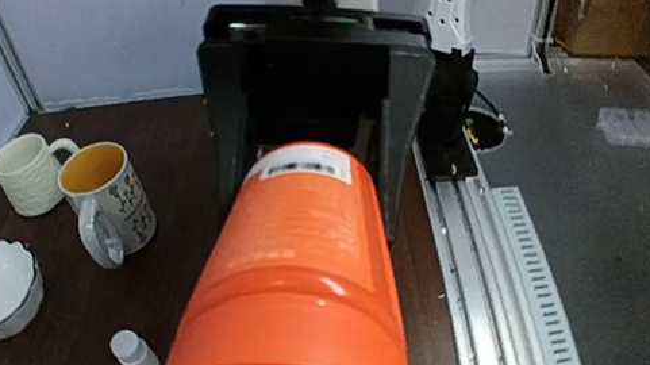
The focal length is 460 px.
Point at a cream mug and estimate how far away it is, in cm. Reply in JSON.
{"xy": [122, 204], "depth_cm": 48.9}
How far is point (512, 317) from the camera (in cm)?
41.2
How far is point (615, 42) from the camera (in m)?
0.704
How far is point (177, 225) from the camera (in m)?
0.570
